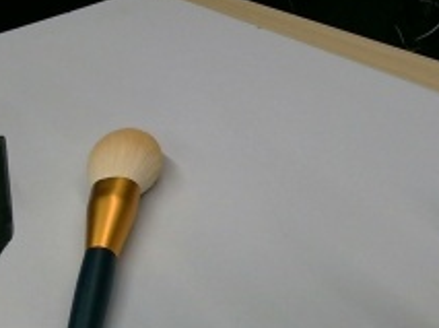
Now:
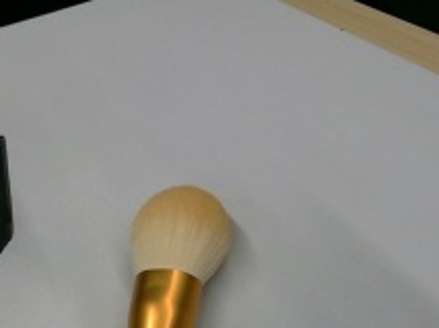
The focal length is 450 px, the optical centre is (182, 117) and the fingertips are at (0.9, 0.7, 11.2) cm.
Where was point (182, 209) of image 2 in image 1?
[124, 138]
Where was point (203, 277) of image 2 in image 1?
[140, 182]
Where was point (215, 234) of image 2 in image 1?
[149, 153]
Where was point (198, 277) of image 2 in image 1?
[137, 181]
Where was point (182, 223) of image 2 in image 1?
[123, 147]
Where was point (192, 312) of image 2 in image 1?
[133, 205]
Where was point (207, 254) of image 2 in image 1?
[143, 167]
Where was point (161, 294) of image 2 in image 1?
[109, 191]
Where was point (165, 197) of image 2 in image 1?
[112, 134]
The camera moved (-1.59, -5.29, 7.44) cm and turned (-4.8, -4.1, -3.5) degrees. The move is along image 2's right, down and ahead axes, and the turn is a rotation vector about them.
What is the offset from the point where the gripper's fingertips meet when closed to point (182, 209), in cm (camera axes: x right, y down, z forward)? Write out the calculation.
Same point in image 1: (124, 138)
Lens distortion: small
With the camera's turn undone = (124, 138) rotated by (4.8, 4.1, 3.5) degrees = (156, 98)
Disparity in y = 98 - 209 = -111 px
Pixels from centre = 98 - 117 = -19 px
Depth = (focal length * move down - pixels from centre * move ahead) / disparity = (450 * (-5.29) - (-19) * 7.44) / (-111) = (-2380.5 - (-141.36)) / (-111) = -2239.14 / (-111) = 20.2 cm
Right of the camera = (x - centre x) * depth / focal length = (182 - 182) * 20.2 / 450 = 0.0 cm
Down from the camera = (y - centre y) * depth / focal length = (209 - 117) * 20.2 / 450 = 4.1 cm
From the fingertips = (right, down, depth) - fingertips = (0.0, 4.1, 20.2) - (0.9, 0.7, 11.2) = (-0.9, 3.4, 9.0) cm
Between the fingers? no
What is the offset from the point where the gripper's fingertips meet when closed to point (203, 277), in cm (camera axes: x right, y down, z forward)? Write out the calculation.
Same point in image 1: (140, 182)
Lens distortion: small
With the camera's turn undone = (140, 182) rotated by (4.8, 4.1, 3.5) degrees = (170, 142)
Disparity in y = 142 - 277 = -135 px
Pixels from centre = 142 - 117 = 25 px
Depth = (focal length * move down - pixels from centre * move ahead) / disparity = (450 * (-5.29) - 25 * 7.44) / (-135) = (-2380.5 - 186) / (-135) = -2566.5 / (-135) = 19.0 cm
Right of the camera = (x - centre x) * depth / focal length = (203 - 182) * 19.0 / 450 = 0.9 cm
Down from the camera = (y - centre y) * depth / focal length = (277 - 117) * 19.0 / 450 = 6.8 cm
From the fingertips = (right, down, depth) - fingertips = (0.9, 6.8, 19.0) - (0.9, 0.7, 11.2) = (0.0, 6.1, 7.8) cm
Between the fingers? no
